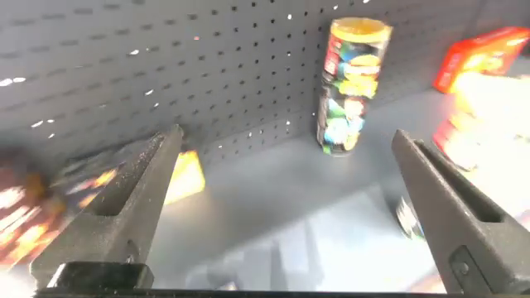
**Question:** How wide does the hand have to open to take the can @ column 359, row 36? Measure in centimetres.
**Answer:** Looks like 7.8 cm.

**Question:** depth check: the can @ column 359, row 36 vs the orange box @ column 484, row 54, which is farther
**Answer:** That's the orange box.

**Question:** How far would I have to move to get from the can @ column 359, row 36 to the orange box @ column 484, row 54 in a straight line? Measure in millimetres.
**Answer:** Roughly 409 mm.

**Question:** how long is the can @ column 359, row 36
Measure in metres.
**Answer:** I'd put the can @ column 359, row 36 at 0.209 m.

